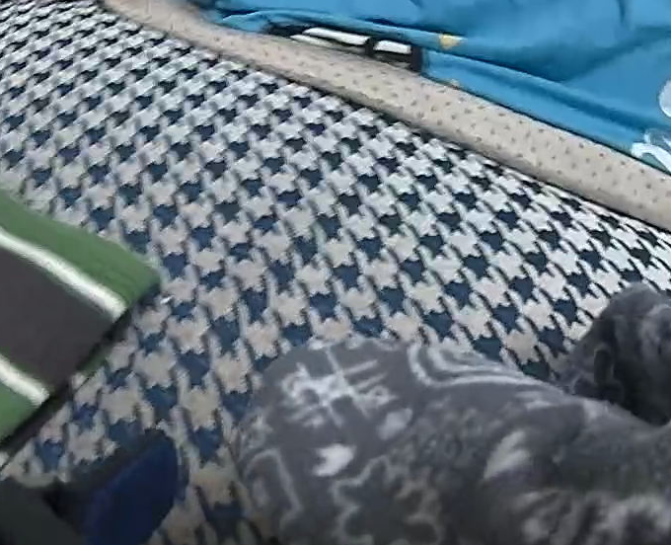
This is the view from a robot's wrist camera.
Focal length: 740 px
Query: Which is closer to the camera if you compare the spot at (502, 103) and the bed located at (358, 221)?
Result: bed located at (358, 221)
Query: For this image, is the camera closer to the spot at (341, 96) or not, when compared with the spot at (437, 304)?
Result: nope
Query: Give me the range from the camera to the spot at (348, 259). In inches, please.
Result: 14.1
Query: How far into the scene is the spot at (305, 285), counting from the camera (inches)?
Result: 13.4
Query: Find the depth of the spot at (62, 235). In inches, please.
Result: 11.9
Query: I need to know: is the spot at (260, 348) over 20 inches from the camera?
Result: nope
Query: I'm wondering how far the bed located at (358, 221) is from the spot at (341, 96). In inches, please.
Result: 5.0
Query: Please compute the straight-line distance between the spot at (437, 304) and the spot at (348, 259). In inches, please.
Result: 1.9
